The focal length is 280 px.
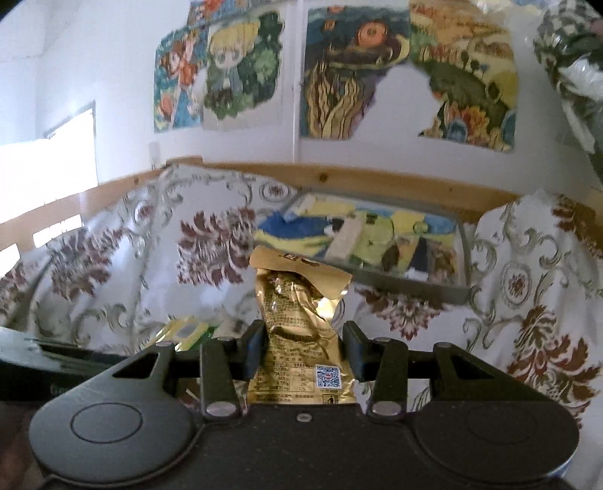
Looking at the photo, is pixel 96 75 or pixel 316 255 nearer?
pixel 316 255

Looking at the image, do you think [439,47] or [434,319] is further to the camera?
[439,47]

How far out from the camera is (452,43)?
0.43 meters

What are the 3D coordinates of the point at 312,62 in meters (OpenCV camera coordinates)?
(0.019, -0.489, 0.573)

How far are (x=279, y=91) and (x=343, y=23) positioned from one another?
0.25 metres

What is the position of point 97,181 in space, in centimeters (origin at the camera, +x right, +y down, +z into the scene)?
(-99.1, -38.2, 104.7)

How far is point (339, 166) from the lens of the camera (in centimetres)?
60.7

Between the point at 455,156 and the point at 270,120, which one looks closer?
the point at 455,156

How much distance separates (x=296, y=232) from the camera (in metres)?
0.54

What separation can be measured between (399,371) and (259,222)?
1.584 feet

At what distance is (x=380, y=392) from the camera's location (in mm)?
63

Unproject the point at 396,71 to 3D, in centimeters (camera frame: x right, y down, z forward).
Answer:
(21.1, -43.5, 51.9)

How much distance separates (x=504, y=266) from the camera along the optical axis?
0.36 metres

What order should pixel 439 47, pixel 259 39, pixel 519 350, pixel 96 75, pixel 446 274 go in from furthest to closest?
pixel 96 75 → pixel 259 39 → pixel 439 47 → pixel 446 274 → pixel 519 350

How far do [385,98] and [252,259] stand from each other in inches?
23.13

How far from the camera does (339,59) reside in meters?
0.55

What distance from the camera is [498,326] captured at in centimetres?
32.1

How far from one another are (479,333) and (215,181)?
557 millimetres

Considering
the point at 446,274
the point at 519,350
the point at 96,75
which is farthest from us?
the point at 96,75

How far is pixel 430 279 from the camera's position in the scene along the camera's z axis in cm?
39.9

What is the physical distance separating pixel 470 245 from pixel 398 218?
0.18m

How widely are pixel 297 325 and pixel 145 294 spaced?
35.5 centimetres

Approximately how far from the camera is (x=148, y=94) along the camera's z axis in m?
0.78
